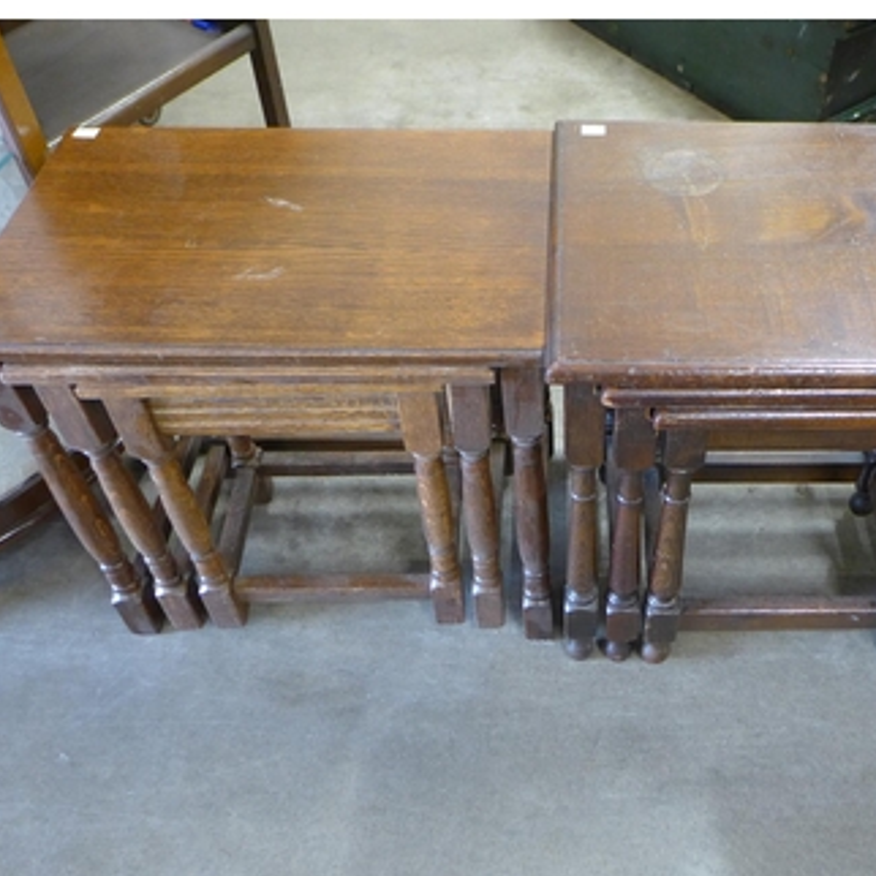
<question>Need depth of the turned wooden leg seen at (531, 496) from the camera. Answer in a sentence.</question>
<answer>The turned wooden leg seen at (531, 496) sits 125 cm from the camera.</answer>
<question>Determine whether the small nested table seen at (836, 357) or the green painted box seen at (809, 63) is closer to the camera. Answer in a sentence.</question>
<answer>Between the small nested table seen at (836, 357) and the green painted box seen at (809, 63), the lens is nearest to the small nested table.</answer>
